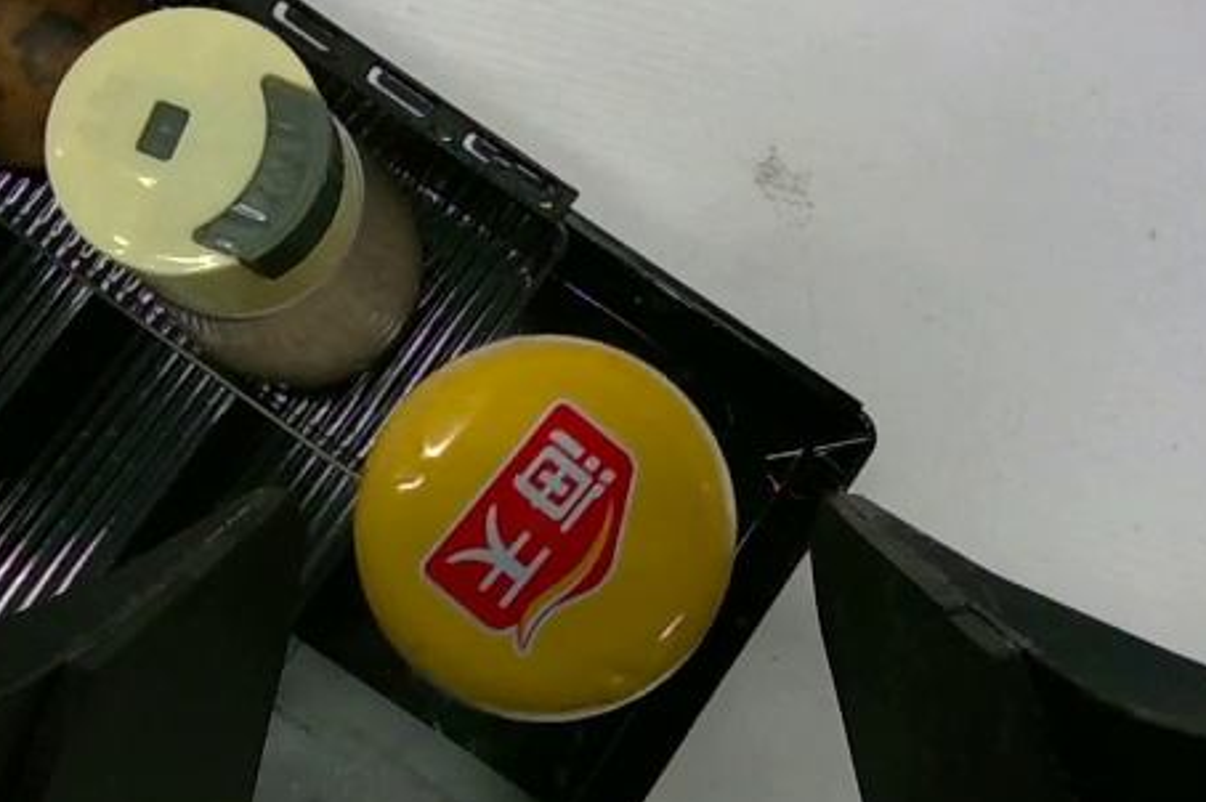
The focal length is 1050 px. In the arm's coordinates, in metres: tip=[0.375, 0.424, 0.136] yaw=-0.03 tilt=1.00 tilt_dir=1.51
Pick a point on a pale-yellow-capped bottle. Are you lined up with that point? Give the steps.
Pale-yellow-capped bottle: at (216, 160)
Spot straight below the gripper: (551, 513)
Error right in the picture ≈ -0.055 m
Error up in the picture ≈ 0.057 m
Picture right, in the arm's axes = (cos(yaw), sin(yaw)) = (cos(-0.03), sin(-0.03)) = (1.000, -0.030)
Picture up, in the arm's axes = (-sin(yaw), cos(yaw)) = (0.030, 1.000)
Move = error right × picture right + error up × picture up = -0.055 × (1.000, -0.030) + 0.057 × (0.030, 1.000) = (-0.053, 0.059) m
Goal = tip + move = (0.375, 0.424) + (-0.053, 0.059) = (0.322, 0.483) m
Length of the move = √((-0.053)² + 0.059²) = 0.079 m
Lined up (within 0.02 m)? 0.079 ≥ 0.02, so no
